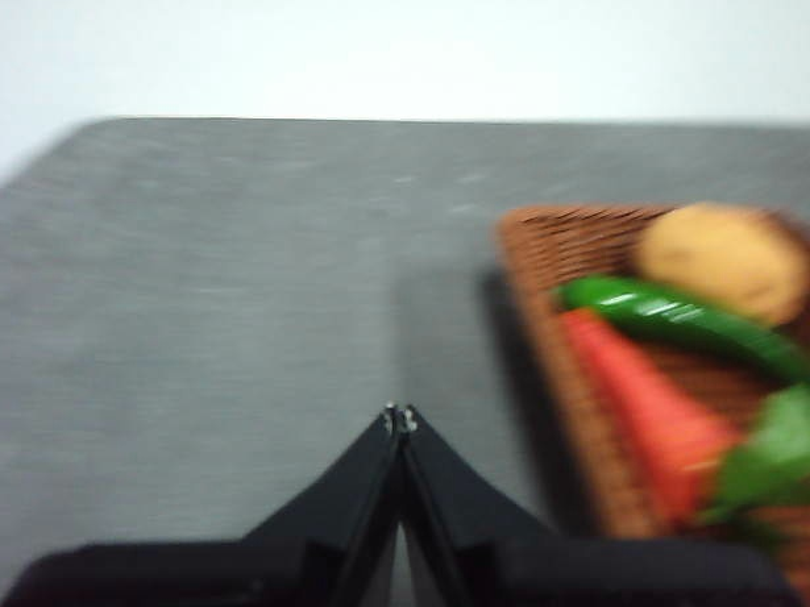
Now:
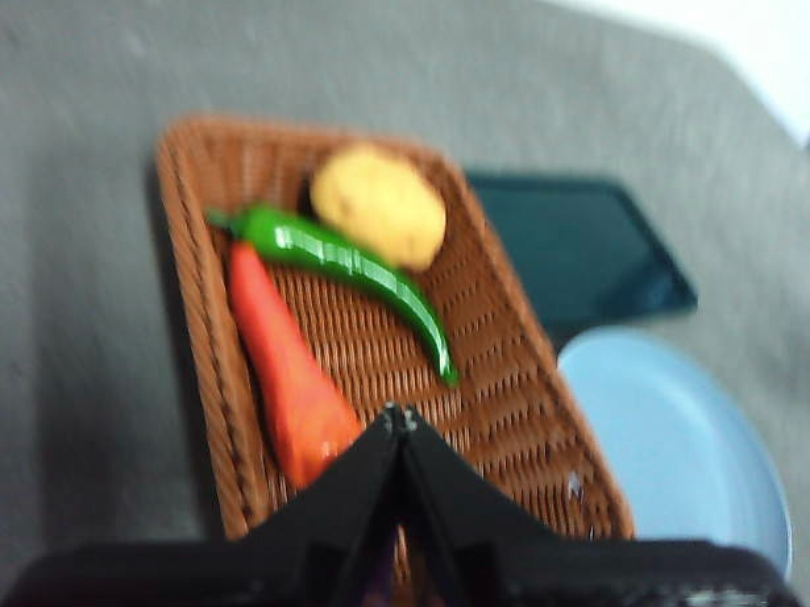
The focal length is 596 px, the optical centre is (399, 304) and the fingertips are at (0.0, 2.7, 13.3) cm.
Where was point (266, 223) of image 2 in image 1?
[599, 282]
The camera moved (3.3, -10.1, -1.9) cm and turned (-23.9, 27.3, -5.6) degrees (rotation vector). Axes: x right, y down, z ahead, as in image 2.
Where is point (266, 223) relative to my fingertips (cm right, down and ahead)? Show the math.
Match in image 1: (599, 282)
Lens distortion: small
With the camera's turn undone = (599, 282) rotated by (23.9, -27.3, 5.6) degrees = (323, 23)
Parallax in y = 23 - 223 = -200 px
Pixels from centre = 23 - 304 = -281 px
Depth = (focal length × move down - pixels from centre × move ahead) / parallax = (596 × (-10.1) - (-281) × (-1.9)) / (-200) = (-6019.6 - 533.9) / (-200) = -6553.5 / (-200) = 32.8 cm
Right of the camera = (x - centre x) × depth / focal length = (266 - 399) × 32.8 / 596 = -7.3 cm
Down from the camera = (y - centre y) × depth / focal length = (223 - 304) × 32.8 / 596 = -4.5 cm
Offset = (right, down, depth) - fingertips = (-7.3, -4.5, 32.8) - (0.0, 2.7, 13.3) = (-7.3, -7.2, 19.5) cm
Between the fingers? no
